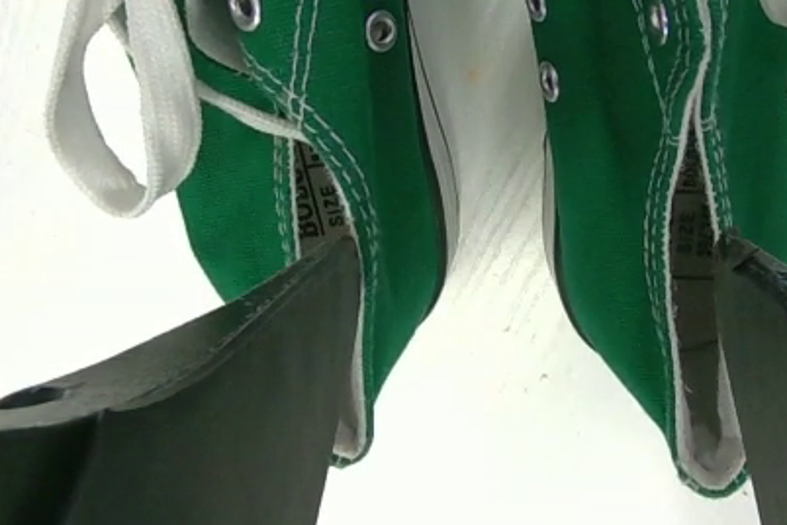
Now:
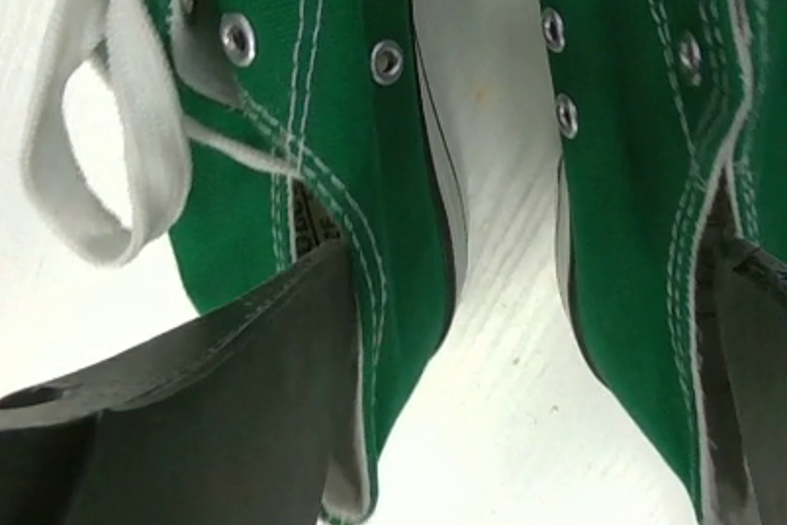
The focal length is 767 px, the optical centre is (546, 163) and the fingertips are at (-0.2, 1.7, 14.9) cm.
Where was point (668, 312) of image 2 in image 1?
[645, 265]
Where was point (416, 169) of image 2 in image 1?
[409, 133]
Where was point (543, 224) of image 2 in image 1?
[529, 199]
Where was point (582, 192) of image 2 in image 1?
[565, 160]
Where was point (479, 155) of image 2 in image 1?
[470, 132]
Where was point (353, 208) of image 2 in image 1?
[350, 163]
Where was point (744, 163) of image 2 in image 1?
[712, 120]
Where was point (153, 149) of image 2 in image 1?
[167, 105]
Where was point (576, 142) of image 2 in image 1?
[558, 109]
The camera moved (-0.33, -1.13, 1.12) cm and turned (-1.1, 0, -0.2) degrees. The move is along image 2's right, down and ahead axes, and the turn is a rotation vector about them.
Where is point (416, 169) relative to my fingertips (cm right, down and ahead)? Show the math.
Same point in image 1: (409, 133)
Lens distortion: small
With the camera's turn undone = (409, 133) rotated by (1.1, 0, 0.2) degrees = (409, 118)
Parallax in y = 118 − 169 = -51 px
Pixels from centre = 118 − 163 = -45 px
Depth = (focal length × move down − pixels from centre × move ahead) / parallax = (767 × (-1.13) − (-45) × 1.12) / (-51) = (-866.71 − (-50.4)) / (-51) = -816.31 / (-51) = 16.0 cm
Right of the camera = (x − centre x) × depth / focal length = (416 − 546) × 16.0 / 767 = -2.7 cm
Down from the camera = (y − centre y) × depth / focal length = (169 − 163) × 16.0 / 767 = 0.1 cm
From the fingertips = (right, down, depth) − fingertips = (-2.7, 0.1, 16.0) − (-0.2, 1.7, 14.9) = (-2.5, -1.6, 1.1) cm
Is that point where the fingertips would close? no
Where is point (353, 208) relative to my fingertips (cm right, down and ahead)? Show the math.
Same point in image 1: (350, 163)
Lens distortion: small
With the camera's turn undone = (350, 163) rotated by (1.1, 0, 0.2) degrees = (350, 148)
Parallax in y = 148 − 208 = -60 px
Pixels from centre = 148 − 163 = -15 px
Depth = (focal length × move down − pixels from centre × move ahead) / parallax = (767 × (-1.13) − (-15) × 1.12) / (-60) = (-866.71 − (-16.8)) / (-60) = -849.91 / (-60) = 14.2 cm
Right of the camera = (x − centre x) × depth / focal length = (353 − 546) × 14.2 / 767 = -3.6 cm
Down from the camera = (y − centre y) × depth / focal length = (208 − 163) × 14.2 / 767 = 0.8 cm
From the fingertips = (right, down, depth) − fingertips = (-3.6, 0.8, 14.2) − (-0.2, 1.7, 14.9) = (-3.4, -0.9, -0.7) cm
Is that point where the fingertips would close? maybe
